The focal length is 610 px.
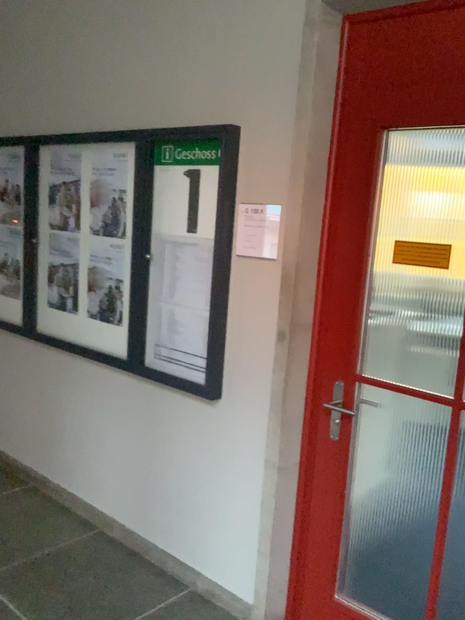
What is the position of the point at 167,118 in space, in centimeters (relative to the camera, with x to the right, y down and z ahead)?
(-29, -85, 272)

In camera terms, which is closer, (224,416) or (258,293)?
(258,293)

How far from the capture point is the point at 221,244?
2525 millimetres

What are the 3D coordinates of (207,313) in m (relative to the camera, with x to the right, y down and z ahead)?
(-0.11, 0.01, 2.61)

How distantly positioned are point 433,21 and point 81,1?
1907 millimetres

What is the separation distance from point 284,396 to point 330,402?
0.59 feet

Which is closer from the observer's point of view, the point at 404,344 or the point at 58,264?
the point at 404,344

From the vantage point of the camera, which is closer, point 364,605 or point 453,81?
point 453,81

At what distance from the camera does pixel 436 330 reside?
200cm

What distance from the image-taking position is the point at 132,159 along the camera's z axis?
9.46 feet

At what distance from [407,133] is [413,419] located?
97cm

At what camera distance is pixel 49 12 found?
10.8 feet

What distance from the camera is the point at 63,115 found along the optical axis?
10.6 feet

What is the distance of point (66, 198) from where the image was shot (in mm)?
3272

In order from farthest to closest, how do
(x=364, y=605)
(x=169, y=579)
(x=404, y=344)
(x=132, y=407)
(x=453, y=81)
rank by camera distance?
(x=132, y=407)
(x=169, y=579)
(x=364, y=605)
(x=404, y=344)
(x=453, y=81)

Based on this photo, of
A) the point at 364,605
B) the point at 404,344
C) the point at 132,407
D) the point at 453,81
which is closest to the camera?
the point at 453,81

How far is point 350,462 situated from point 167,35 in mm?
1956

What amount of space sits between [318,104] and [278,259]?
58 centimetres

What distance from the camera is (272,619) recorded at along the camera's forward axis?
8.25ft

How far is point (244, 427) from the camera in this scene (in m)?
2.53

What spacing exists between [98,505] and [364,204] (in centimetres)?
213

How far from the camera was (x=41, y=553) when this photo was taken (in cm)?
290

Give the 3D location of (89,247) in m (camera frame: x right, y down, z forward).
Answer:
(-0.74, -0.32, 3.17)
